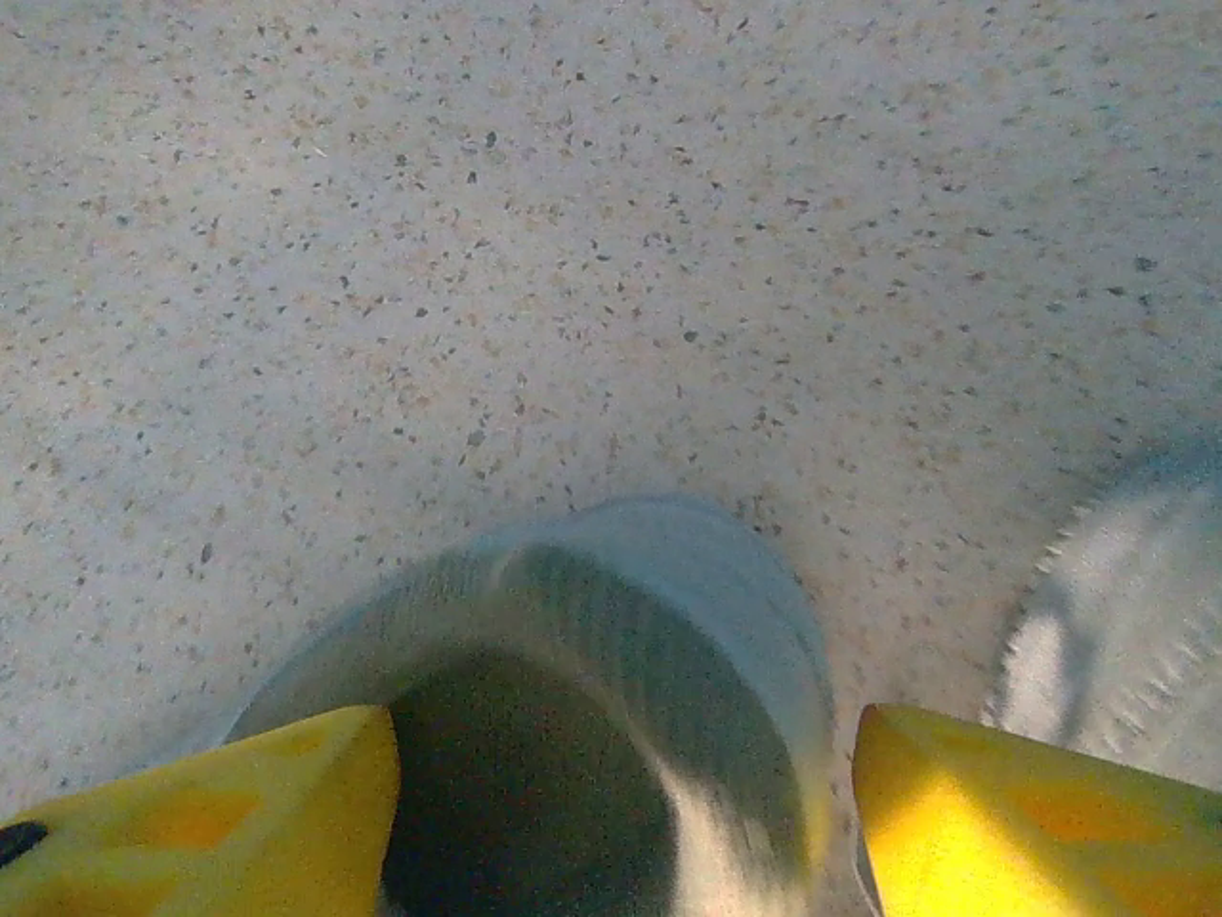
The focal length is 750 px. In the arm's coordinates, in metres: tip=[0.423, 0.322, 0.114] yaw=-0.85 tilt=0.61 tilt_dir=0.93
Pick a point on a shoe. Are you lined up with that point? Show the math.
Shoe: pixel (573, 629)
Where the gripper would land if lowered straight down: (678, 655)
Gap right in the image: about -0.004 m
Gap up in the image: about 0.015 m
Image right, in the arm's axes = (cos(yaw), sin(yaw)) = (cos(-0.85), sin(-0.85)) = (0.660, -0.751)
Image up, in the arm's axes = (-sin(yaw), cos(yaw)) = (0.751, 0.660)
Move = gap right * image right + gap up * image up = -0.004 * (0.660, -0.751) + 0.015 * (0.751, 0.660) = (0.009, 0.013) m
Goal = tip + move = (0.423, 0.322) + (0.009, 0.013) = (0.432, 0.335) m
Length of the move = sqrt(0.009^2 + 0.013^2) = 0.016 m
Lined up (within 0.02 m)? 0.016 < 0.02, so yes
